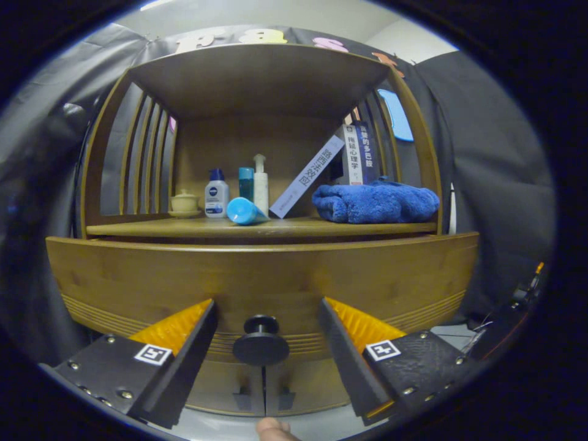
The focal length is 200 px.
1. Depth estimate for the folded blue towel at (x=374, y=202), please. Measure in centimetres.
23.6 cm or so.
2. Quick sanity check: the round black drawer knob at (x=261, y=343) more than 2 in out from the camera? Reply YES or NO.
YES
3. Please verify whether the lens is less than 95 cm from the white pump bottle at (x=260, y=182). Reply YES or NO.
YES
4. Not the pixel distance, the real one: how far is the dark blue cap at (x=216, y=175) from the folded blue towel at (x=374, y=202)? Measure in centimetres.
That's roughly 37.1 cm.
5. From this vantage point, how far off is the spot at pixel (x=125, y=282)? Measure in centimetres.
It's 13.2 cm away.
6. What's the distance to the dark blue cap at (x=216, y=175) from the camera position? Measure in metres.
Approximately 0.450 m.
